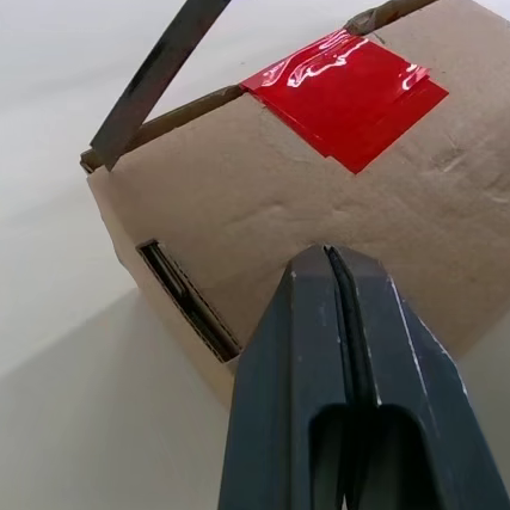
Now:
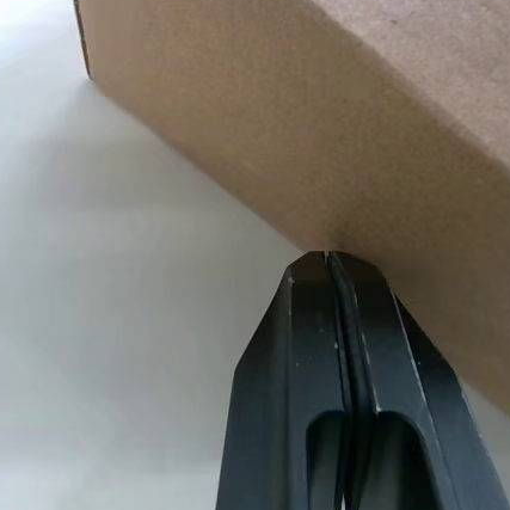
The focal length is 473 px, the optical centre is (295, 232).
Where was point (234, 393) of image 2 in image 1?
on the gripper
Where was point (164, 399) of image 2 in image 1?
out of view
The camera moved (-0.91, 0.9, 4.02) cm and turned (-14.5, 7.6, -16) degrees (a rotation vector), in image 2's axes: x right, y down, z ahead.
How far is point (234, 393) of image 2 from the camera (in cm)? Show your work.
Match in image 1: it moves with the camera, so can't triangulate
Depth by eye: about 6.1 cm
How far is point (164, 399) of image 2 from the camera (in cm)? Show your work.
Match in image 1: out of view, so can't triangulate
Depth by eye: about 9.3 cm
